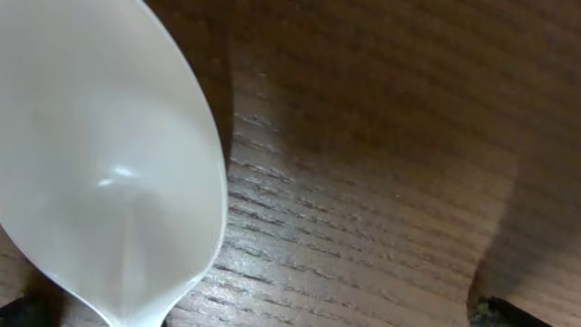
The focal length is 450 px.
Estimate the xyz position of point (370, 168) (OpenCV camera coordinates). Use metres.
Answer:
(0.014, 0.001, 0.083)

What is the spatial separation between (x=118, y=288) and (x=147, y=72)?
4.3 centimetres

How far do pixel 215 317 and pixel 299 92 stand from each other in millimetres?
53

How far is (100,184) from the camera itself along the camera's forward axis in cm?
7.5

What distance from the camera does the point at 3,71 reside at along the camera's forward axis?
0.209 feet

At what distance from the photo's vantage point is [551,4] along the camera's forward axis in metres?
0.073

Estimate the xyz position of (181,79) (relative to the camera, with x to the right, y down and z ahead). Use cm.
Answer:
(-1.7, -1.3, 6.8)

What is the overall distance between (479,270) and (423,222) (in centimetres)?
1.9

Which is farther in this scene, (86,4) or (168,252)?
(168,252)

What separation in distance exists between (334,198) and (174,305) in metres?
0.041

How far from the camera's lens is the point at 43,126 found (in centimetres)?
6.9

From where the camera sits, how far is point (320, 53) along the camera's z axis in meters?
0.072

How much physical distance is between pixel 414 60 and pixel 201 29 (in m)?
0.034

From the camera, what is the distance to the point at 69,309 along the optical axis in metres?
0.092

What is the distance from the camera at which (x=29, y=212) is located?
7.4cm

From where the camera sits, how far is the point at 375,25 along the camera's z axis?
7.1 centimetres

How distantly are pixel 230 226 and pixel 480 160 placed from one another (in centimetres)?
4.8

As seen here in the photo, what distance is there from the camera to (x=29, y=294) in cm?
8.8

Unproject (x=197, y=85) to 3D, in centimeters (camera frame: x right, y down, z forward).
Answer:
(-1.5, -1.2, 7.0)
